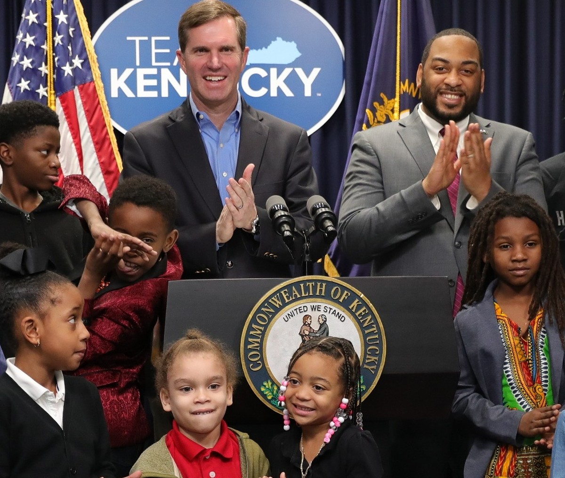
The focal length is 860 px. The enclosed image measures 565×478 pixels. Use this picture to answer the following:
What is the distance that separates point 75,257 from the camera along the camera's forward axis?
3.30 m

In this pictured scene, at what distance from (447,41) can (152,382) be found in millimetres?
2019

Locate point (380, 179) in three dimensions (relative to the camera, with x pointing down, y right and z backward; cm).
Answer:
(-26, 43, -377)

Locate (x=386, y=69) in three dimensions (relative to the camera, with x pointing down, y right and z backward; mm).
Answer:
(-1048, 646, -5336)

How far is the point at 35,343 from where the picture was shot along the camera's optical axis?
2.48 metres

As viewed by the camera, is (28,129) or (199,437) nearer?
(199,437)

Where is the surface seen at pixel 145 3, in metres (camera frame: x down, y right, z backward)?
(-1.48, -0.86, -5.41)

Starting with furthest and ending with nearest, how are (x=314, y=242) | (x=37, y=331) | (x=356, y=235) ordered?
1. (x=356, y=235)
2. (x=314, y=242)
3. (x=37, y=331)

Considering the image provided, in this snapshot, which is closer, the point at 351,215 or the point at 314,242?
the point at 314,242

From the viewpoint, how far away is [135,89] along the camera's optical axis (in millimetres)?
5387

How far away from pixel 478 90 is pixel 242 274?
139cm

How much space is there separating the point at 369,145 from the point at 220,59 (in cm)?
75

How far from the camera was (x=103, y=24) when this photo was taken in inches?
211

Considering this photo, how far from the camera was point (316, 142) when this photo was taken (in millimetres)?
5559

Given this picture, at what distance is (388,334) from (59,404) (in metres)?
1.00

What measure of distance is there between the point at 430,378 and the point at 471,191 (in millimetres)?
1095

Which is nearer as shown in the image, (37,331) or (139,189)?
(37,331)

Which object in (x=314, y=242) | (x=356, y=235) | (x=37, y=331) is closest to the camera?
(x=37, y=331)

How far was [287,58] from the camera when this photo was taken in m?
5.44

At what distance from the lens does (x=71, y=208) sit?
3254mm

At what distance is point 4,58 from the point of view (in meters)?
5.51

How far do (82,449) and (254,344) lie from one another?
22.9 inches

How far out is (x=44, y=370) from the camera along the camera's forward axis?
8.19 feet
